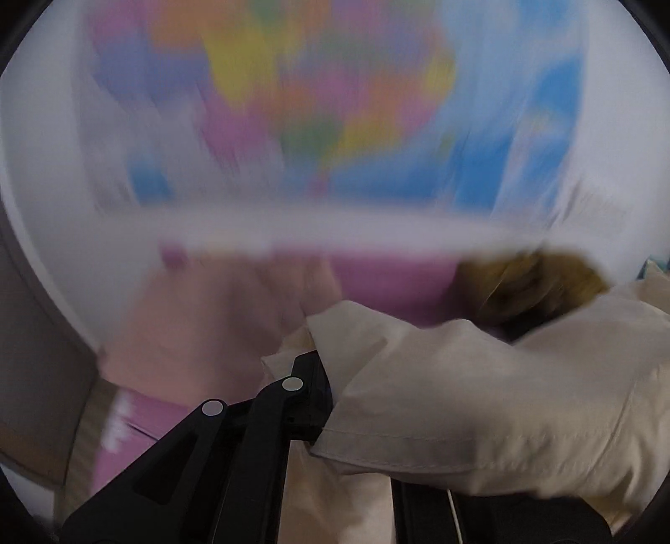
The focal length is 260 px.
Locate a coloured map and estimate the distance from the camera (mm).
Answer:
[313,103], 246 mm

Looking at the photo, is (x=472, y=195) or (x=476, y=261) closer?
(x=472, y=195)

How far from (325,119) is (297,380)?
0.272 meters

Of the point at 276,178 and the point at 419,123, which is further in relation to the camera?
the point at 276,178

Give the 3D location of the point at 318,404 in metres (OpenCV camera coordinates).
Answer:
(-0.006, 0.043, 0.075)

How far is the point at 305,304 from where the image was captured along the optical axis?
34.5 centimetres

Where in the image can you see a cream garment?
(482, 402)

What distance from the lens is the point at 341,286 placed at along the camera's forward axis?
369 millimetres

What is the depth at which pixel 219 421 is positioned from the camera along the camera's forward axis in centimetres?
6.3

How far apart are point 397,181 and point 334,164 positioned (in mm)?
80

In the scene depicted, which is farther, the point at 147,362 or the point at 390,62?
the point at 147,362

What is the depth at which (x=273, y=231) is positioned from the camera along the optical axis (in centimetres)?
36.7

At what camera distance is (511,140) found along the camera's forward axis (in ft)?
0.789

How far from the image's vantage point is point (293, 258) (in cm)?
38.7

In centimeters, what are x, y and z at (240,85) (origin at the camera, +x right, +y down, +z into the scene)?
(-11.1, -21.4, 23.0)

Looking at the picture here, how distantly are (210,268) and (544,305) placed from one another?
1.758ft

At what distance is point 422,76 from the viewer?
211 mm

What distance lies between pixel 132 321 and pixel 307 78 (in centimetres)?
41.5

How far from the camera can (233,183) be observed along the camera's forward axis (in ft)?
1.046
